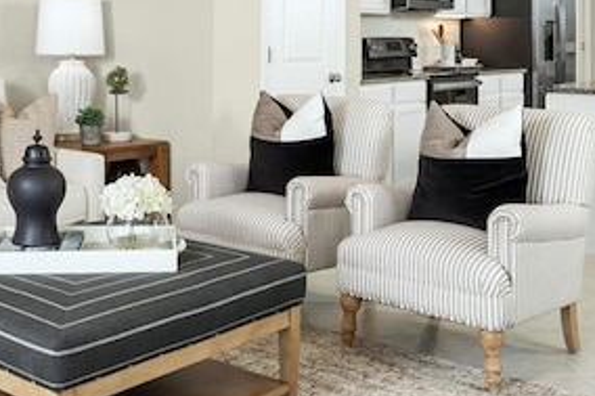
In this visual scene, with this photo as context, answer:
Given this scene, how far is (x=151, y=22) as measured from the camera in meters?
5.14

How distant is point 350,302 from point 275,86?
6.65ft

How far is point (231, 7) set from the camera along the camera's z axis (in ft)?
16.4

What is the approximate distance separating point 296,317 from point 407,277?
560mm

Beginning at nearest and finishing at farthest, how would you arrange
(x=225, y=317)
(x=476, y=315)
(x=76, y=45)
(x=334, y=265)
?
(x=225, y=317) < (x=476, y=315) < (x=334, y=265) < (x=76, y=45)

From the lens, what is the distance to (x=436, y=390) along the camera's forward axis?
3.27 metres

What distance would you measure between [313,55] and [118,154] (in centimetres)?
138

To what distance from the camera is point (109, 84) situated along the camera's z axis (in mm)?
5090

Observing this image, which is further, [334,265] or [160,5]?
[160,5]

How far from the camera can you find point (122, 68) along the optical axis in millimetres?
5211

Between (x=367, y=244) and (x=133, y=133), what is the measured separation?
225 centimetres

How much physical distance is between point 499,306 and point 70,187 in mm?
2059

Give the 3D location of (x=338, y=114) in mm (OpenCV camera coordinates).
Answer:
(176, -368, 4303)

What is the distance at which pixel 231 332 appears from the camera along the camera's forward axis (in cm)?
273

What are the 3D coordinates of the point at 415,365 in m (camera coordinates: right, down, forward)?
(0.41, 0.59, 3.51)

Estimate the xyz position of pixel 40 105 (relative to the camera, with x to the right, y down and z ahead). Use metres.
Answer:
(-1.22, -0.44, 4.56)

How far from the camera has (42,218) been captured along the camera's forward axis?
2835 mm

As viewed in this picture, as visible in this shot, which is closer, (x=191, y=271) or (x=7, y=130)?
(x=191, y=271)

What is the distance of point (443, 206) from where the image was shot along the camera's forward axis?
3631mm

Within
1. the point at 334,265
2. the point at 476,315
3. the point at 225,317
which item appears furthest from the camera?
the point at 334,265

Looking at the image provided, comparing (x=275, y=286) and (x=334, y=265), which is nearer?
(x=275, y=286)

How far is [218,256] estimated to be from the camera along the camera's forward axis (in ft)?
9.81

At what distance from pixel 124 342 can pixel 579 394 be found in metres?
1.63
